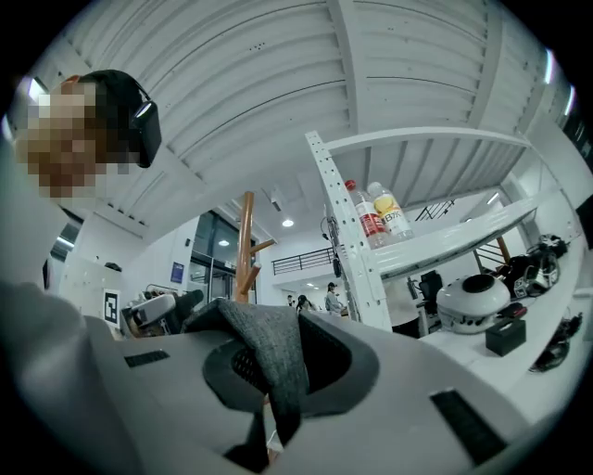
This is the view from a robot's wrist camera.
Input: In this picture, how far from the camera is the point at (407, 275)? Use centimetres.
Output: 68.7 centimetres
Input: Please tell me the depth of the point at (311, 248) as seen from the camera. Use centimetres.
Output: 668.8 centimetres
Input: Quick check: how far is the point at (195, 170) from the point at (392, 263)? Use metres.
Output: 2.003 metres
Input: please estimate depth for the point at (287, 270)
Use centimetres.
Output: 670.8 centimetres
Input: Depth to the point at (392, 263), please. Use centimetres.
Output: 23.6 centimetres
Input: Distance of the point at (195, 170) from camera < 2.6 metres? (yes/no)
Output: yes
